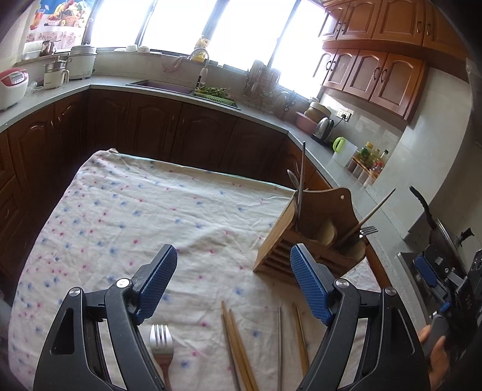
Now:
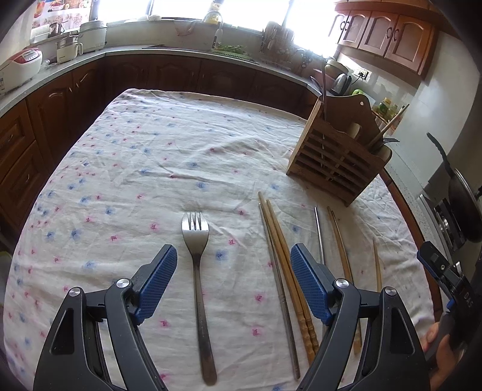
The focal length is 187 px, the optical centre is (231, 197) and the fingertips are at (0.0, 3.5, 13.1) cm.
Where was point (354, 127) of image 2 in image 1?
[328, 230]
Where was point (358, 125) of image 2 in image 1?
[333, 228]
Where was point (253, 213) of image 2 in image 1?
[215, 324]
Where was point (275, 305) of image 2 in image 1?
out of view
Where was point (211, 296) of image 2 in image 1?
out of view
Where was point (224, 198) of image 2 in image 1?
[188, 311]
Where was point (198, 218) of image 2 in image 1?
[164, 331]
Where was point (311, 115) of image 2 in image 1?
[284, 217]
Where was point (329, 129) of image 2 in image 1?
[300, 238]
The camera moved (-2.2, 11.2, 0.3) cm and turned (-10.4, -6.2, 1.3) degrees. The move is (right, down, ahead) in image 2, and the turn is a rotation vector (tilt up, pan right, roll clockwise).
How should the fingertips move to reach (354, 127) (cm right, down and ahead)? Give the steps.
In image 1: (328, 230)
Lens distortion: too large to triangulate
Depth by eye ≈ 23.4 cm
Right of the camera ≈ 19.5 cm
Down from the camera ≈ -11.1 cm
Offset = (right, down, depth) - fingertips = (19.5, -11.1, 23.4) - (0.0, 3.5, 13.1) = (19.5, -14.6, 10.3) cm
If I closed now, would that point be between the fingertips? no
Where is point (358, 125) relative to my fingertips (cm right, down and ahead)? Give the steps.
In image 1: (333, 228)
Lens distortion: too large to triangulate
Depth by eye ≈ 22.3 cm
Right of the camera ≈ 19.5 cm
Down from the camera ≈ -11.1 cm
Offset = (right, down, depth) - fingertips = (19.5, -11.1, 22.3) - (0.0, 3.5, 13.1) = (19.5, -14.6, 9.2) cm
If I closed now, would that point be between the fingertips? no
